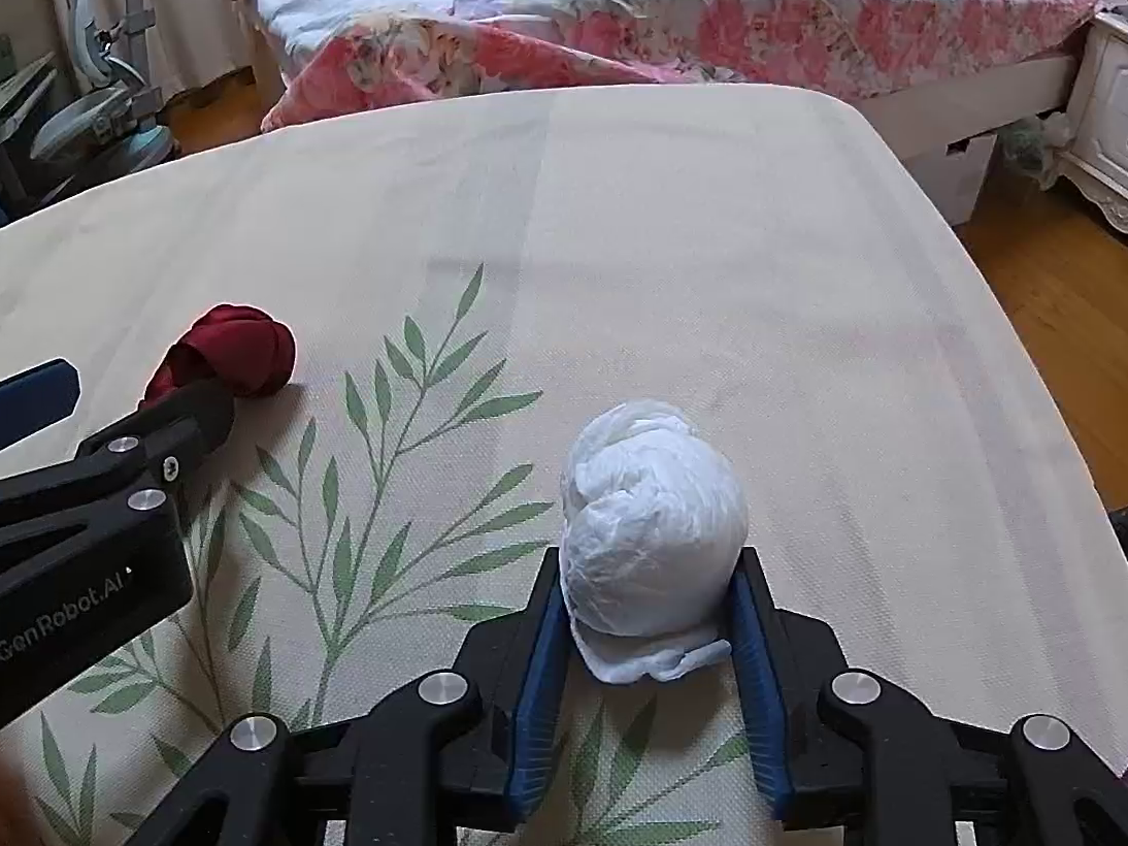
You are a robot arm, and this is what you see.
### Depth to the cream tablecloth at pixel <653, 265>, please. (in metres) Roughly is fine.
0.19 m

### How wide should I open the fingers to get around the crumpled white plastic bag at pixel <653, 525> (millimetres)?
31 mm

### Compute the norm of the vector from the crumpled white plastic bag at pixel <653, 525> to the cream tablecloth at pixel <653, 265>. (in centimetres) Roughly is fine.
11 cm

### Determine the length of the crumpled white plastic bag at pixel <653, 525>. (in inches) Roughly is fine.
2 in

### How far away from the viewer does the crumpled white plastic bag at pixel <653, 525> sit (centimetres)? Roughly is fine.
10 cm

